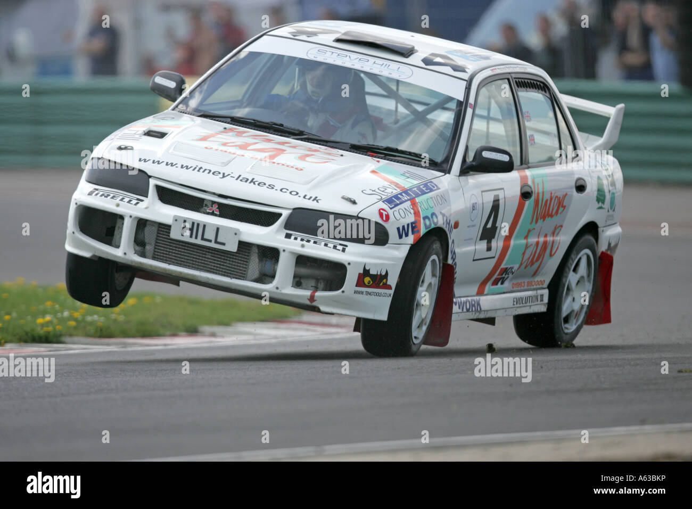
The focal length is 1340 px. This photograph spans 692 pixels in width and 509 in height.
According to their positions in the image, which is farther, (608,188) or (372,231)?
(608,188)

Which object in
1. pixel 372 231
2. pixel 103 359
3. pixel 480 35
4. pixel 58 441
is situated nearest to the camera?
pixel 58 441

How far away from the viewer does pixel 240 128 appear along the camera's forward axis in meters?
7.94

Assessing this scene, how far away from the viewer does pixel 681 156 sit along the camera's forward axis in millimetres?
18562

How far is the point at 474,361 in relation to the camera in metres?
7.81

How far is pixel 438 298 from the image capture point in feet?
25.5

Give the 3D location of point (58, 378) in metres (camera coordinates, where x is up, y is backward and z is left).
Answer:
(-0.63, -6.78, 1.46)

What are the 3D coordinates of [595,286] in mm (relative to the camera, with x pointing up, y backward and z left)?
(-234, -9883, -1839)

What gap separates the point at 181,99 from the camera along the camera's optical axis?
8477mm

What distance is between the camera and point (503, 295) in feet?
28.3

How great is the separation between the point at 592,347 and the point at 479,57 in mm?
2321

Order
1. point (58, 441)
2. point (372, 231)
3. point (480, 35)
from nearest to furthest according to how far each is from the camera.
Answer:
point (58, 441)
point (372, 231)
point (480, 35)

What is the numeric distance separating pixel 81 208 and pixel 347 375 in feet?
6.08

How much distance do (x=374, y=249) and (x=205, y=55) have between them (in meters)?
11.7

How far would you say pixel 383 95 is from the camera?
8.08m

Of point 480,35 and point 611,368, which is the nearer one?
point 611,368

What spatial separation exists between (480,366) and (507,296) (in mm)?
1316

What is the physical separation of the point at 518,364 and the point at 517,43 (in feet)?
33.5

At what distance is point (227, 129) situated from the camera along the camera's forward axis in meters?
7.90

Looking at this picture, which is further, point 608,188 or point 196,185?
point 608,188

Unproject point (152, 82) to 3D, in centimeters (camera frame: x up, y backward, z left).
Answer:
(109, -849, 123)

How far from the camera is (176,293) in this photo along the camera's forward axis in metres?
12.2

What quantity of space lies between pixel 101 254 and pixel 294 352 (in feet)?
6.45
